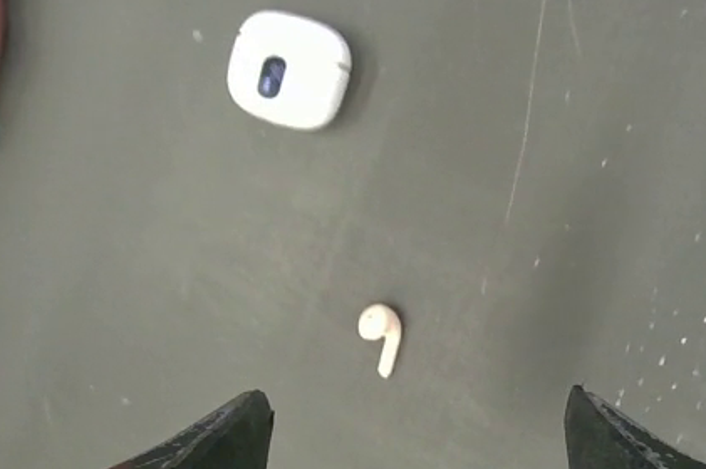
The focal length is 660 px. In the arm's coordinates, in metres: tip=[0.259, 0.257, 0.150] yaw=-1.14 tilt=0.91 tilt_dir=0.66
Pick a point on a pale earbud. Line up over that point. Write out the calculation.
Pale earbud: pixel (379, 324)
Spot straight below the gripper: (510, 367)
Error right in the image: about -0.055 m
Error up in the image: about 0.019 m
Image right, in the arm's axes = (cos(yaw), sin(yaw)) = (cos(-1.14), sin(-1.14)) = (0.418, -0.909)
Image up, in the arm's axes = (-sin(yaw), cos(yaw)) = (0.909, 0.418)
Move = error right * image right + error up * image up = -0.055 * (0.418, -0.909) + 0.019 * (0.909, 0.418) = (-0.006, 0.058) m
Goal = tip + move = (0.259, 0.257) + (-0.006, 0.058) = (0.253, 0.315) m
Distance to move = sqrt((-0.006)^2 + 0.058^2) = 0.058 m
Lined up before the move (within 0.02 m)? 0.058 >= 0.02, so no
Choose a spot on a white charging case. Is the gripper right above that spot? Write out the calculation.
White charging case: pixel (290, 64)
Spot straight below the gripper: (510, 367)
Error right in the image: about -0.089 m
Error up in the image: about 0.128 m
Image right, in the arm's axes = (cos(yaw), sin(yaw)) = (cos(-1.14), sin(-1.14)) = (0.418, -0.909)
Image up, in the arm's axes = (-sin(yaw), cos(yaw)) = (0.909, 0.418)
Move = error right * image right + error up * image up = -0.089 * (0.418, -0.909) + 0.128 * (0.909, 0.418) = (0.079, 0.134) m
Goal = tip + move = (0.259, 0.257) + (0.079, 0.134) = (0.338, 0.391) m
Distance to move = sqrt(0.079^2 + 0.134^2) = 0.156 m
Lined up (within 0.02 m)? 0.156 >= 0.02, so no
